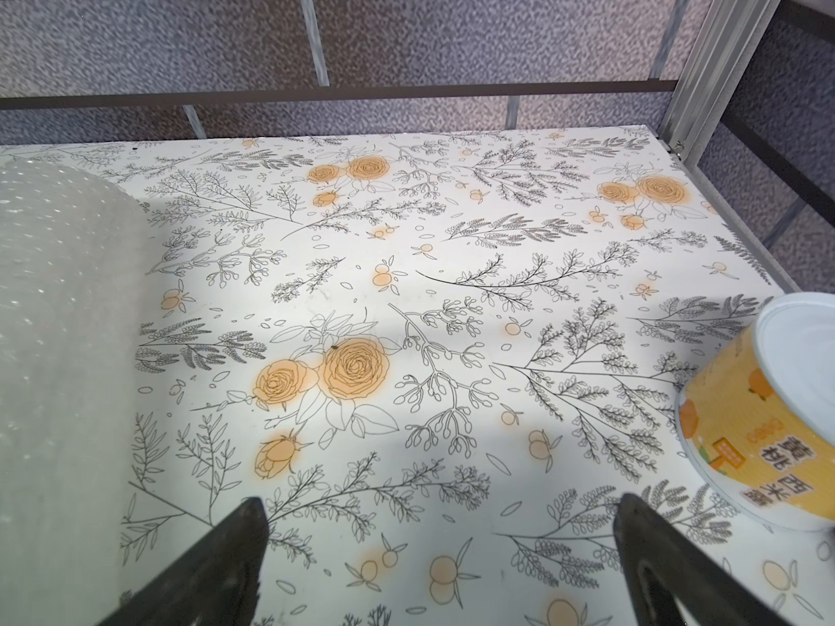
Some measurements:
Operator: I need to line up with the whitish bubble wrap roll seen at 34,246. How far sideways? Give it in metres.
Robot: Close to 0.195 meters left.
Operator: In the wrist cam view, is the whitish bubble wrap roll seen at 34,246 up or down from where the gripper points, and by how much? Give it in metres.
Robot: Go 0.041 meters up.
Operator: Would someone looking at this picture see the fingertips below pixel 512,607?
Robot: No.
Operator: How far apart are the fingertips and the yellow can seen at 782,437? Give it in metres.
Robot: 0.132 meters in a straight line.
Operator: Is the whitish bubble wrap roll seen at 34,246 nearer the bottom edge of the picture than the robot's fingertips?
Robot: No.
